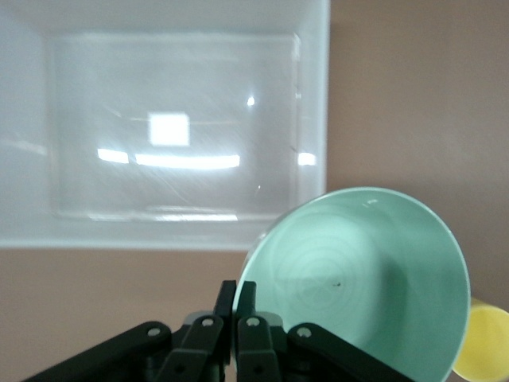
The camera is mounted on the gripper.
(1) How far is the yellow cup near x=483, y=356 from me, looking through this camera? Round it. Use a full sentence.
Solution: The depth of the yellow cup near x=483, y=356 is 0.31 m.
